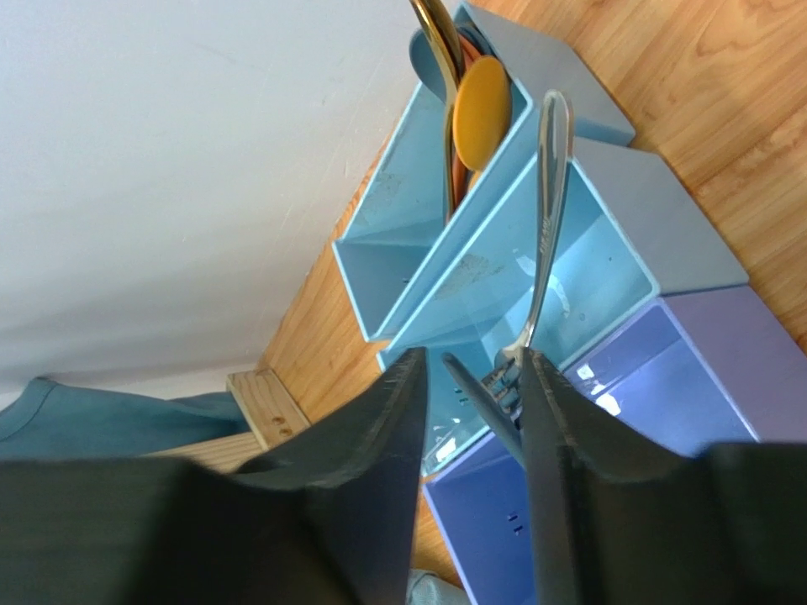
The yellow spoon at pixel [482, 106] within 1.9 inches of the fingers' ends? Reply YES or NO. NO
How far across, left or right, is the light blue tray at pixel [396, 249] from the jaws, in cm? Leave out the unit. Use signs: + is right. -5.1
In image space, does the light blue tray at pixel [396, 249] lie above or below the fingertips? above
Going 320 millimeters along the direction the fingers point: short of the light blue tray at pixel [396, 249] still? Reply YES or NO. NO
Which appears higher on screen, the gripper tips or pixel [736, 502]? the gripper tips
